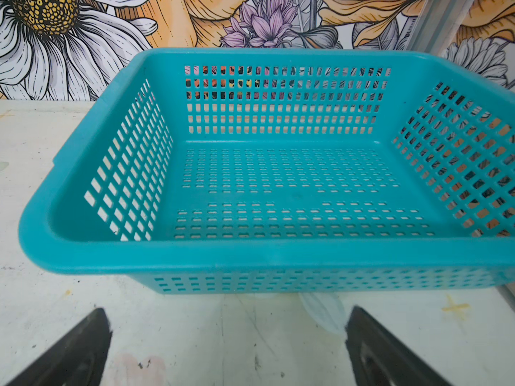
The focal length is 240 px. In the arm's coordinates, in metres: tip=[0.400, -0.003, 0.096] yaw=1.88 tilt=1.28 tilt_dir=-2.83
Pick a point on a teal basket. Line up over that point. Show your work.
Teal basket: at (263, 258)
Where the gripper would land: (224, 375)
Offset right in the image ~ 0.016 m
Offset up in the image ~ 0.017 m
Image right, in the arm's axes = (cos(yaw), sin(yaw)) = (cos(1.88), sin(1.88)) = (-0.304, 0.953)
Image up, in the arm's axes = (-sin(yaw), cos(yaw)) = (-0.953, -0.304)
Move = offset right * image right + offset up * image up = 0.016 * (-0.304, 0.953) + 0.017 * (-0.953, -0.304) = (-0.021, 0.010) m
New position = tip + move = (0.400, -0.003) + (-0.021, 0.010) = (0.379, 0.007) m
Distance to move = sqrt((-0.021)**2 + 0.010**2) = 0.023 m
Lined up already (within 0.02 m)? 0.023 >= 0.02, so no
